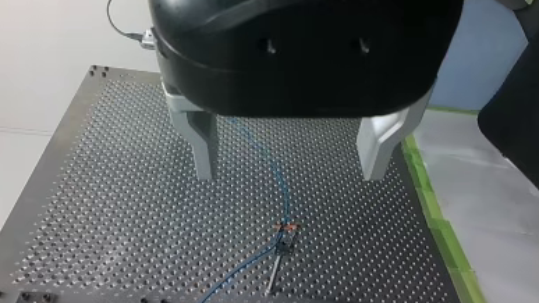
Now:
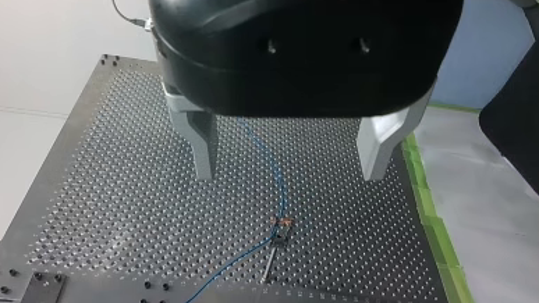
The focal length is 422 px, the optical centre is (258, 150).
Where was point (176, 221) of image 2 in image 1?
[172, 233]
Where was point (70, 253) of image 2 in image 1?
[60, 270]
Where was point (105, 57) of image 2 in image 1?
[94, 68]
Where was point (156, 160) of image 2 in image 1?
[150, 170]
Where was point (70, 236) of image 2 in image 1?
[59, 253]
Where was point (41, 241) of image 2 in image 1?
[28, 258]
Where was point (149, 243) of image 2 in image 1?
[145, 257]
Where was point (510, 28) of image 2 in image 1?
[502, 30]
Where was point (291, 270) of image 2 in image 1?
[297, 280]
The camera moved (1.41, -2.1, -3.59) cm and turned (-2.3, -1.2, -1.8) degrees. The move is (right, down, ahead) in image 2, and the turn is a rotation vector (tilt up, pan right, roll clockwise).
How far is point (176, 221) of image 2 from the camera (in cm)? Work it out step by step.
Match in image 1: (172, 233)
Lens distortion: small
Corrected for the turn = (172, 233) rotated by (2.3, 1.2, 1.8) degrees = (179, 213)
Parallax in y = 213 − 221 = -8 px, too small to triangulate
Estimated depth ≈ 79.9 cm
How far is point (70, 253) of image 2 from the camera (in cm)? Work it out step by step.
Match in image 1: (60, 270)
Lens distortion: small
Corrected for the turn = (60, 270) rotated by (2.3, 1.2, 1.8) degrees = (69, 245)
Parallax in y = 245 − 253 = -8 px, too small to triangulate
Estimated depth ≈ 71.7 cm
